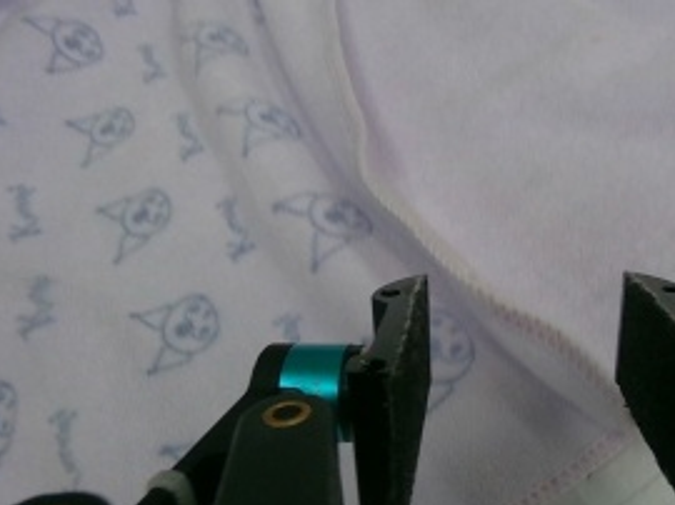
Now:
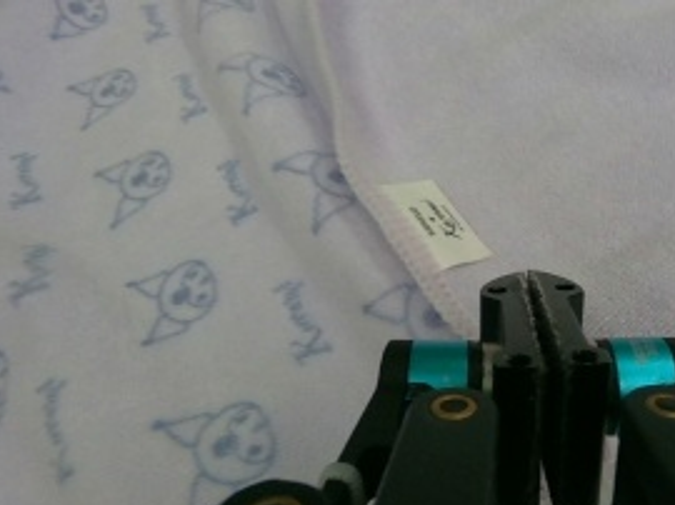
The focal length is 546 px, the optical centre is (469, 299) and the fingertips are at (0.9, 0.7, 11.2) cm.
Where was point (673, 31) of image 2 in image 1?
[640, 84]
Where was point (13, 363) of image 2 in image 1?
[22, 394]
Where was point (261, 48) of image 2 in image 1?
[258, 93]
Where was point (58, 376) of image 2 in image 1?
[69, 406]
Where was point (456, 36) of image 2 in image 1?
[441, 84]
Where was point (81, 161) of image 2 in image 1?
[81, 196]
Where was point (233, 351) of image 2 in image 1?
[236, 380]
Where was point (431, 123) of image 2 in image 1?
[421, 167]
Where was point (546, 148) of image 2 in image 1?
[527, 192]
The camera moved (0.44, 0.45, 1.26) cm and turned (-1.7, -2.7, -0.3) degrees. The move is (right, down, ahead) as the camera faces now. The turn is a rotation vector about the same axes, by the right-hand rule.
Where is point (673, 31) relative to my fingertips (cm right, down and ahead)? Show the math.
In image 1: (640, 84)
Lens distortion: small
Without the rotation = (640, 84) rotated by (1.7, 2.7, 0.3) degrees = (672, 62)
Parallax in y = 62 - 31 = 31 px
Pixels from centre = 62 - 299 = -237 px
Depth = (focal length * move down - pixels from centre * move ahead) / parallax = (546 * 0.45 - (-237) * 1.26) / 31 = (245.7 - (-298.62)) / 31 = 544.32 / 31 = 17.6 cm
Right of the camera = (x - centre x) * depth / focal length = (673 - 469) * 17.6 / 546 = 6.6 cm
Down from the camera = (y - centre y) * depth / focal length = (31 - 299) * 17.6 / 546 = -8.6 cm
From the fingertips = (right, down, depth) - fingertips = (6.6, -8.6, 17.6) - (0.9, 0.7, 11.2) = (5.7, -9.3, 6.4) cm
Between the fingers? no
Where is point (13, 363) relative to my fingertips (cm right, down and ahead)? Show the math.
In image 1: (22, 394)
Lens distortion: small
Without the rotation = (22, 394) rotated by (1.7, 2.7, 0.3) degrees = (65, 372)
Parallax in x = 65 - 13 = 52 px
Pixels from centre = 65 - 469 = -404 px
Depth = (focal length * move right - pixels from centre * move ahead) / parallax = (546 * 0.44 - (-404) * 1.26) / 52 = (240.24 - (-509.04)) / 52 = 749.28 / 52 = 14.4 cm
Right of the camera ≈ -12.2 cm
Down from the camera ≈ 1.7 cm
From the fingertips = (right, down, depth) - fingertips = (-12.2, 1.7, 14.4) - (0.9, 0.7, 11.2) = (-13.1, 1.0, 3.2) cm
Between the fingers? no
